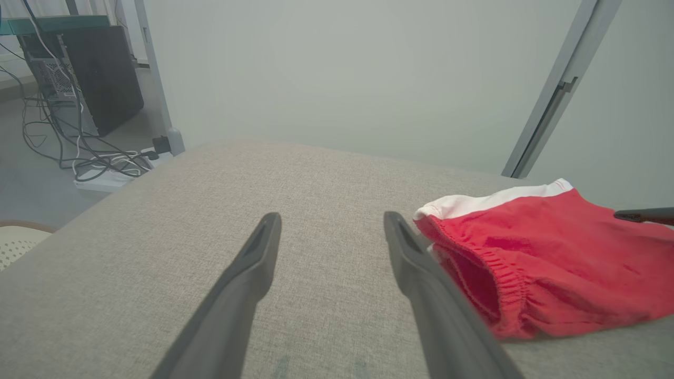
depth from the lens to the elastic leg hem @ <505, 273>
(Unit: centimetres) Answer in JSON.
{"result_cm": 15.1}

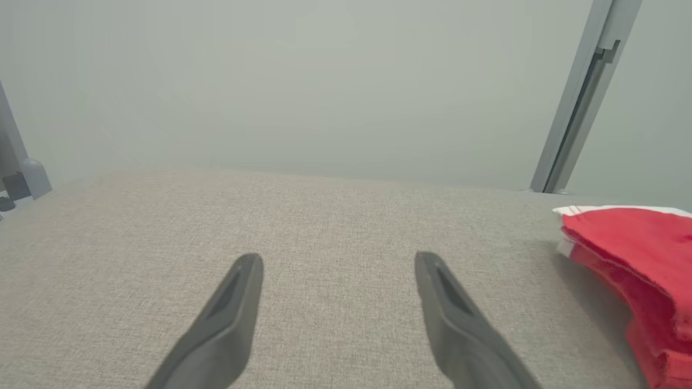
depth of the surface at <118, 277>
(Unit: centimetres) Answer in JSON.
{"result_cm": 25.2}

